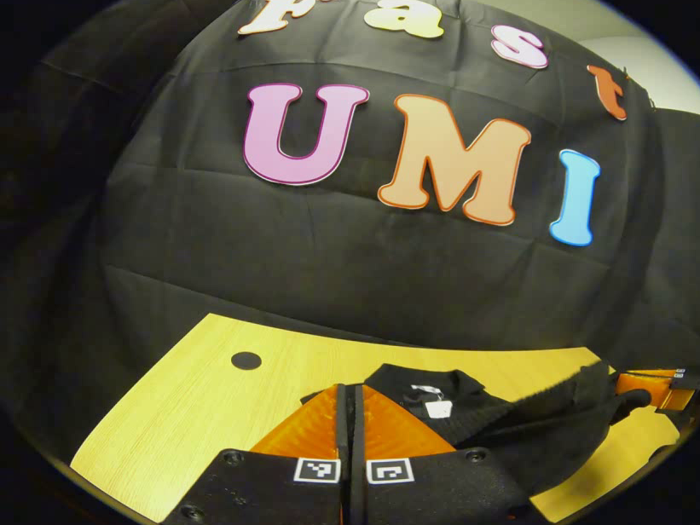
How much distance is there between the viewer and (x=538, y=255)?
1.808 ft

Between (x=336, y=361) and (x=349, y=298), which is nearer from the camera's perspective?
(x=336, y=361)

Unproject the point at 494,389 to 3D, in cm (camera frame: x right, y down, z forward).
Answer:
(26.9, 27.0, 39.9)

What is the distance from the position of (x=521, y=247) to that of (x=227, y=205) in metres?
0.710

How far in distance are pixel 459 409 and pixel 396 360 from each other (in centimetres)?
16.9

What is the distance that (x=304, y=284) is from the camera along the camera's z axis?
596 mm

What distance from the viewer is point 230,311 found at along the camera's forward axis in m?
0.613

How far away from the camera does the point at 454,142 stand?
0.504 metres

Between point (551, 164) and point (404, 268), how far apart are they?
1.614ft

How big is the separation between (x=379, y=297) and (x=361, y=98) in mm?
515

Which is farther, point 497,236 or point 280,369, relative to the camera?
point 497,236

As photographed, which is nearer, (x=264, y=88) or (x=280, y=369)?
(x=280, y=369)

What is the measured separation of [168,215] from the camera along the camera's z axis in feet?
1.885

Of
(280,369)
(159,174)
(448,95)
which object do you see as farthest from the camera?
(159,174)

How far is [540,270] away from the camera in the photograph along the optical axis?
55.5cm

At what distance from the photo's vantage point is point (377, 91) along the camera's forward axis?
0.494 m

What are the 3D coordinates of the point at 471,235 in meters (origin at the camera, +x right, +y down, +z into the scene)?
(0.272, -0.068, 0.556)

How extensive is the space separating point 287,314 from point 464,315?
42.3 centimetres

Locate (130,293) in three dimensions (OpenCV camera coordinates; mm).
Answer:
(-638, 104, 583)

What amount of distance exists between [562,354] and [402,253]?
0.557 metres

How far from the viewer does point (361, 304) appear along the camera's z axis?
1.971ft

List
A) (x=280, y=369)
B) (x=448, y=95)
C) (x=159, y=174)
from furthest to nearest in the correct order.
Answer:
(x=159, y=174) → (x=448, y=95) → (x=280, y=369)

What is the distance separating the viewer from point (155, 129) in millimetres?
522
